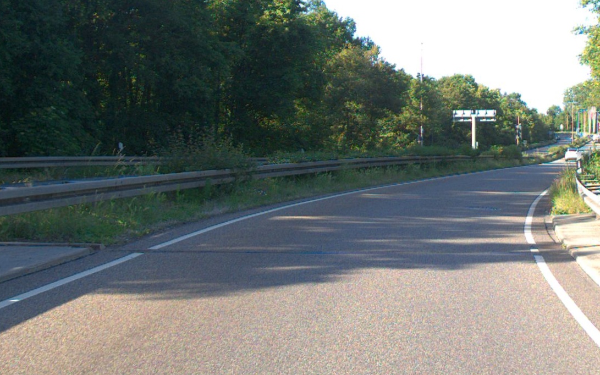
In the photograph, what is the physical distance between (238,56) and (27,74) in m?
12.7

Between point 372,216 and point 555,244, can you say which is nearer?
point 555,244

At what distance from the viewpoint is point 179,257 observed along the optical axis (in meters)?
11.0

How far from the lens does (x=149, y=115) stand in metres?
40.4

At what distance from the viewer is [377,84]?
228ft

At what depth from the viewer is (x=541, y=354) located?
6496 millimetres

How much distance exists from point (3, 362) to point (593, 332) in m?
4.54

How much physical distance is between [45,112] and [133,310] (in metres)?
26.2

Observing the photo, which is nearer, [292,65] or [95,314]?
[95,314]

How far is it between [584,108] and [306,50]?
25.8m

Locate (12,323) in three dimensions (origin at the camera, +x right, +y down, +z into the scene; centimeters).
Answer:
(-220, 99, 710)

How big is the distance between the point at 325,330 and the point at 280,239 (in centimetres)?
599

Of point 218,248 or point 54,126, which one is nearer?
point 218,248

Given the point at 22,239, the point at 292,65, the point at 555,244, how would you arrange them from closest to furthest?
1. the point at 22,239
2. the point at 555,244
3. the point at 292,65

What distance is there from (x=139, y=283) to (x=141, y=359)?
2888mm

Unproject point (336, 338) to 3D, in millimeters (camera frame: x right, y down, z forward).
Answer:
(288, 1118, 6968)

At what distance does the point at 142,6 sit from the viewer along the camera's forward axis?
118ft

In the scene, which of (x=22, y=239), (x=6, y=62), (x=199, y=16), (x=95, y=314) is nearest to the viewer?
(x=95, y=314)

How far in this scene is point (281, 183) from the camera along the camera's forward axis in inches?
907

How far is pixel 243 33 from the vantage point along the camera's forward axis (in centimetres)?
5022

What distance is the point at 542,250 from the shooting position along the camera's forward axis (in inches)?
514

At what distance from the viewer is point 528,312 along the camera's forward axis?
8.10 m

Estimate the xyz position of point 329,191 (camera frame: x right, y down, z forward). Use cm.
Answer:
(81, 11, 2483)
